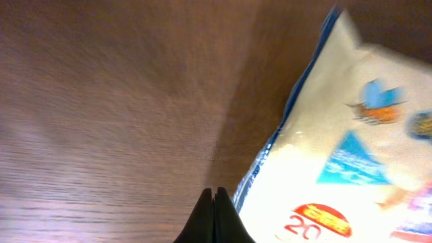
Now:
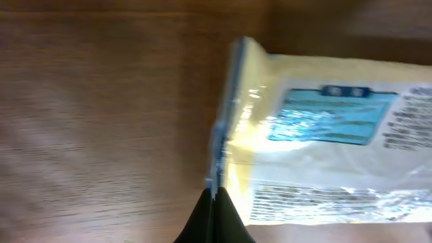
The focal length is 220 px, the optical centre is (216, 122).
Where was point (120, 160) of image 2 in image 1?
[65, 144]
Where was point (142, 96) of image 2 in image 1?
[102, 70]
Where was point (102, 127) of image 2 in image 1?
[52, 98]
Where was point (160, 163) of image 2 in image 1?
[109, 156]
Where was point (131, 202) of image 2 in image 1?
[68, 203]
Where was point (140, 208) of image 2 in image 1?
[78, 213]
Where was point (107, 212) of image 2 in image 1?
[37, 212]
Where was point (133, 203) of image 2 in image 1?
[71, 205]
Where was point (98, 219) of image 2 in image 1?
[23, 220]
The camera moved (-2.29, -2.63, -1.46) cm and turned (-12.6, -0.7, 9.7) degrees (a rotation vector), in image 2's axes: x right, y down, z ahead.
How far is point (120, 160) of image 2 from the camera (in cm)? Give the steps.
In image 1: (65, 144)
Lens distortion: small
Without the rotation = (65, 144) rotated by (12.6, 0.7, -9.7) degrees = (72, 120)
Disparity in x = 72 − 120 = -48 px
Pixels from centre = 72 − 216 = -144 px
Depth = (focal length × move right − pixels from centre × move ahead) ÷ disparity = (220 × (-2.29) − (-144) × (-1.46)) ÷ (-48) = (-503.8 − 210.24) ÷ (-48) = -714.04 ÷ (-48) = 14.9 cm
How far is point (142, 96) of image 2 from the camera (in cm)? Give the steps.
In image 1: (102, 70)
Lens distortion: small
Without the rotation = (102, 70) rotated by (12.6, 0.7, -9.7) degrees = (86, 38)
Disparity in y = 38 − 96 = -58 px
Pixels from centre = 38 − 122 = -84 px
Depth = (focal length × move down − pixels from centre × move ahead) ÷ disparity = (220 × (-2.63) − (-84) × (-1.46)) ÷ (-58) = (-578.6 − 122.64) ÷ (-58) = -701.24 ÷ (-58) = 12.1 cm
